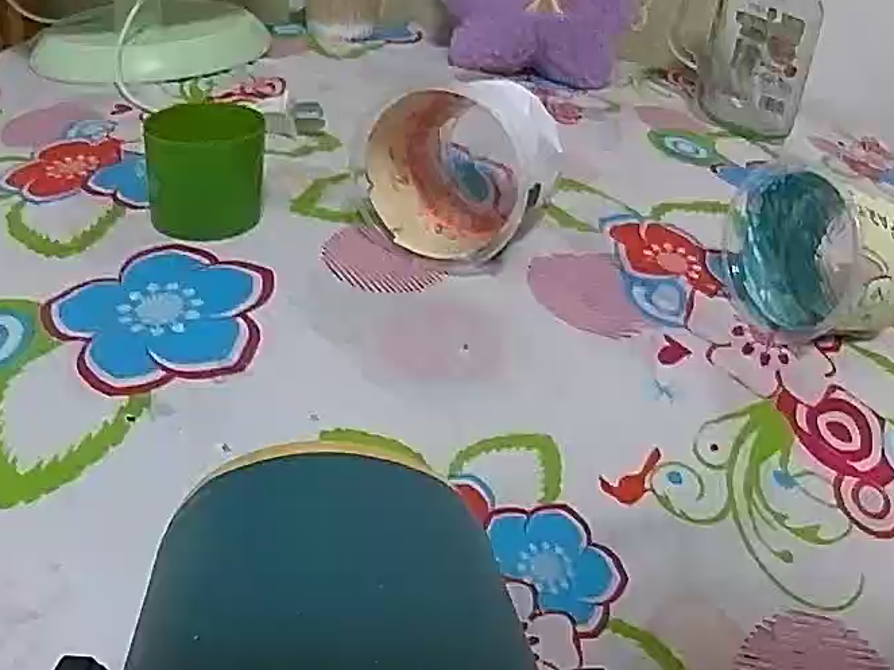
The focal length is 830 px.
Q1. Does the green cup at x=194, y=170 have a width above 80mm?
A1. no

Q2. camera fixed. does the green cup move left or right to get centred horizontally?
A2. right

